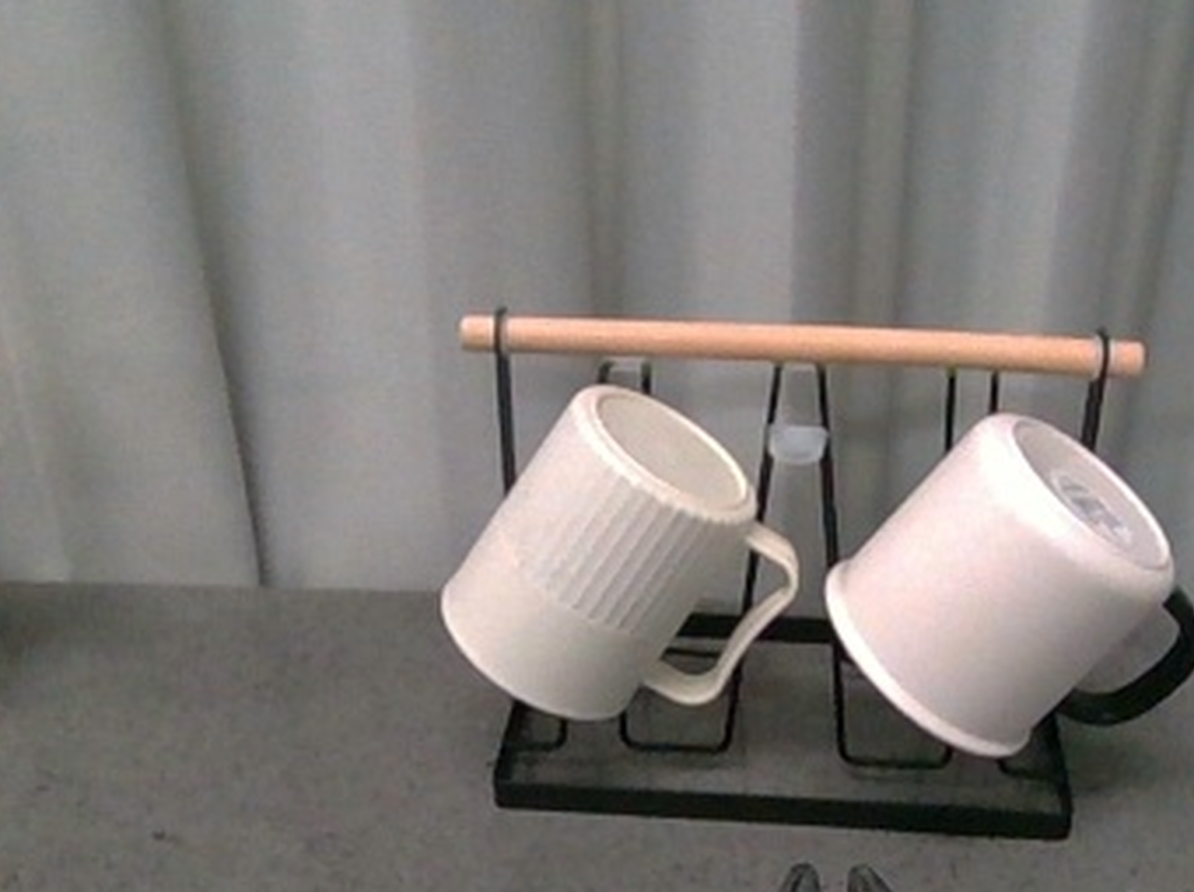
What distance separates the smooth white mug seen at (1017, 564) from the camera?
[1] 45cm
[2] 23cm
[1] 45cm
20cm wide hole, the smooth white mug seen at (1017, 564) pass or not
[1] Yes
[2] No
[1] Yes
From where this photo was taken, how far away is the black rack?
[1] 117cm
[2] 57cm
[2] 57cm
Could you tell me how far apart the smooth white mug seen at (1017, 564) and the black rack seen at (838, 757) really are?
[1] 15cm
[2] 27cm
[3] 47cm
[1] 15cm
